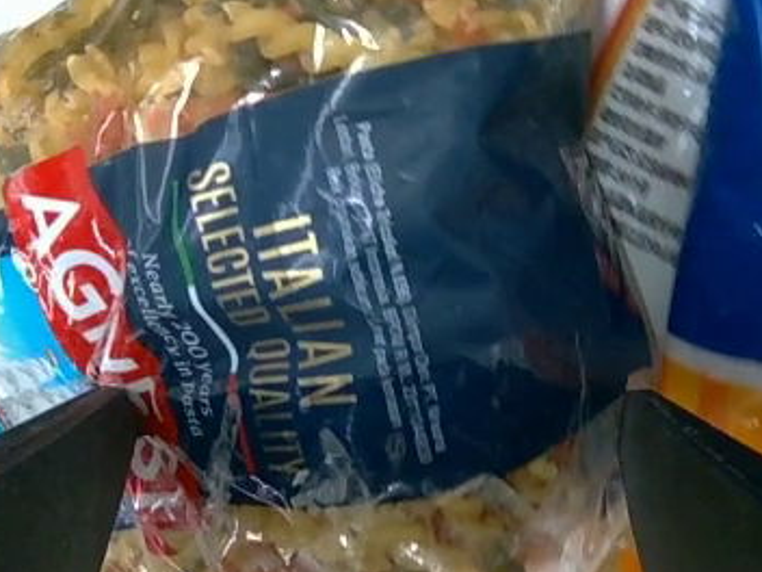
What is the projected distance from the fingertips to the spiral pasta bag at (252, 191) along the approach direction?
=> 0.8 centimeters
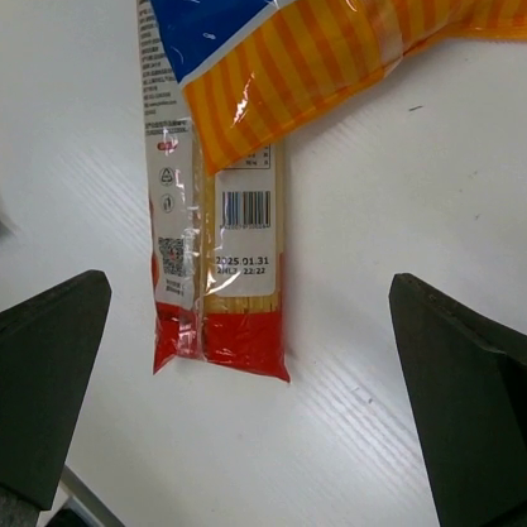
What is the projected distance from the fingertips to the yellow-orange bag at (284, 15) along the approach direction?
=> 13.0 centimeters
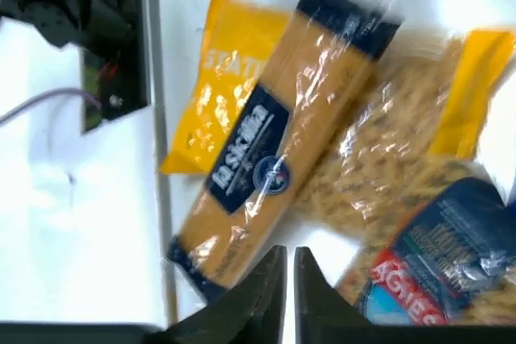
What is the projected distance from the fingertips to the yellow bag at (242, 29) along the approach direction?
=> 26.3 centimeters
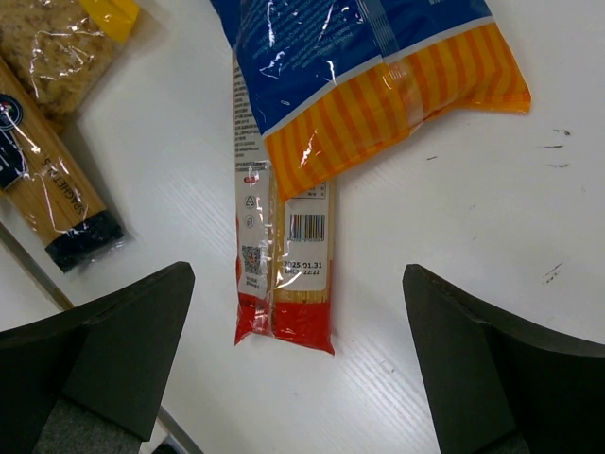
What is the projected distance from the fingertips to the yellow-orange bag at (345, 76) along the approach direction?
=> 13.7 centimeters
